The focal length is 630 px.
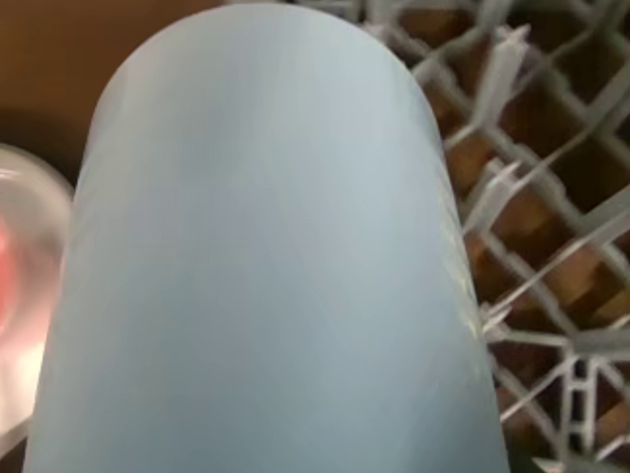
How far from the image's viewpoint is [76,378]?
2.75 inches

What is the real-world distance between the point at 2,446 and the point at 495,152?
0.30 meters

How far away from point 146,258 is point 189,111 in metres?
0.02

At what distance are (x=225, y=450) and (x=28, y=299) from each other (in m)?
0.23

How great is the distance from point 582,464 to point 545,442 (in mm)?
17

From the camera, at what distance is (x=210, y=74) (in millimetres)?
88

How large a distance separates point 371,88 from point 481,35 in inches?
10.36

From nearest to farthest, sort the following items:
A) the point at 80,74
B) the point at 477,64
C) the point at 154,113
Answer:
1. the point at 154,113
2. the point at 477,64
3. the point at 80,74

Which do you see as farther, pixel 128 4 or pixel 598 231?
pixel 128 4

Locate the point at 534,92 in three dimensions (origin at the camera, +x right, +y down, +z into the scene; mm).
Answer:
(109, -73, 330)

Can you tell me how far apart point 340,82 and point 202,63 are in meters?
0.02

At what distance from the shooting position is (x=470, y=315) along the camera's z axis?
0.09 metres

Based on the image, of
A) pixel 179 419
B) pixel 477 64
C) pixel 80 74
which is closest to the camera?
pixel 179 419

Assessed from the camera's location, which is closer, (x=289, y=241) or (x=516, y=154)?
(x=289, y=241)

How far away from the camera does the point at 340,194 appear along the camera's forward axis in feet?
0.26

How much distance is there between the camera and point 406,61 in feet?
1.11

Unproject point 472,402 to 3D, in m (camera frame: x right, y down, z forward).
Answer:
(0.018, 0.019, 0.076)

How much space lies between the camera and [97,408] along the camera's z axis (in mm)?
66

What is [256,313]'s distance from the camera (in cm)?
6.9

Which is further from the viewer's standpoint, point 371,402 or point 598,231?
point 598,231

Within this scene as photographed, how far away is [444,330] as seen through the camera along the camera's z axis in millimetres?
78

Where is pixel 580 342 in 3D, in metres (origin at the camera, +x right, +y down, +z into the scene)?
(0.113, 0.046, 0.284)

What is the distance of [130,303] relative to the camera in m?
0.07
